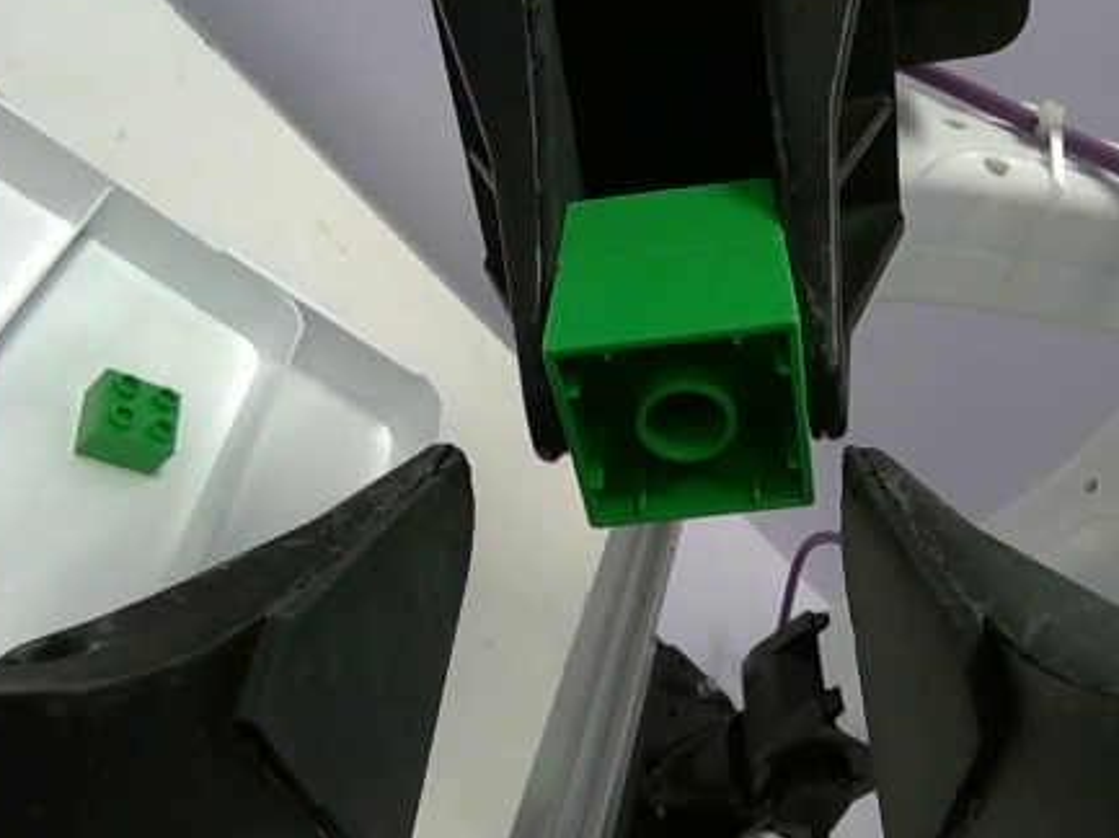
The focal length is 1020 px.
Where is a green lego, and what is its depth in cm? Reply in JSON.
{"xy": [675, 363], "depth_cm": 13.2}
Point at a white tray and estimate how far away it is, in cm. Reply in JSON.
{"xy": [45, 278], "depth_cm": 43.3}
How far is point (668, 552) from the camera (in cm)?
70.4
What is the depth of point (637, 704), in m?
0.573
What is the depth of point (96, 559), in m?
0.383
